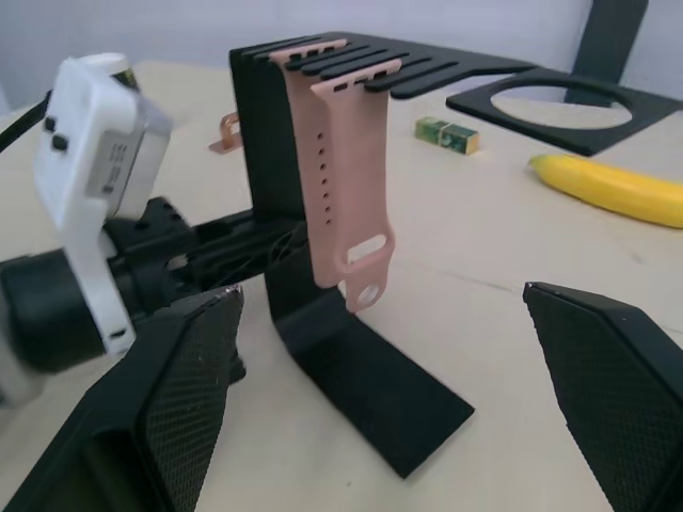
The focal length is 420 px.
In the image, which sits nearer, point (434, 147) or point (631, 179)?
point (631, 179)

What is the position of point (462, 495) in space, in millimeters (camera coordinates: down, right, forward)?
(114, 57, 193)

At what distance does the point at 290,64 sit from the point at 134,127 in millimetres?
55

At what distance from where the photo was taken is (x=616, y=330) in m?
0.070

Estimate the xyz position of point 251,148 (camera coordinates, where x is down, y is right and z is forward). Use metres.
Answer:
(-0.043, -0.037, 0.179)

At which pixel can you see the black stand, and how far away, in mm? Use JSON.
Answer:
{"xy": [352, 363], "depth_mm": 247}

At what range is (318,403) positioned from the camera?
9.20 inches

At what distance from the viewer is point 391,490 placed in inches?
7.75

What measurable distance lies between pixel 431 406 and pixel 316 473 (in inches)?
2.70

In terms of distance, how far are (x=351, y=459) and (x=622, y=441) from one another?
6.44 inches

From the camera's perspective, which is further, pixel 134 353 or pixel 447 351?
pixel 447 351

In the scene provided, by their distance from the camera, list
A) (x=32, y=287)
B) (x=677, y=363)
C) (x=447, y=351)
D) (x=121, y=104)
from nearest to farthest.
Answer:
1. (x=677, y=363)
2. (x=121, y=104)
3. (x=32, y=287)
4. (x=447, y=351)

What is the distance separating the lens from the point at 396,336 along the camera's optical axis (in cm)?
26.7

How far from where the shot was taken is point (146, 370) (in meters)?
0.064

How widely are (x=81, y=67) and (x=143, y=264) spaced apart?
0.070 m

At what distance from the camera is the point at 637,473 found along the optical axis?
0.215 feet

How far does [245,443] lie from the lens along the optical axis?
0.714ft

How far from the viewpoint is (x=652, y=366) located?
0.204 feet
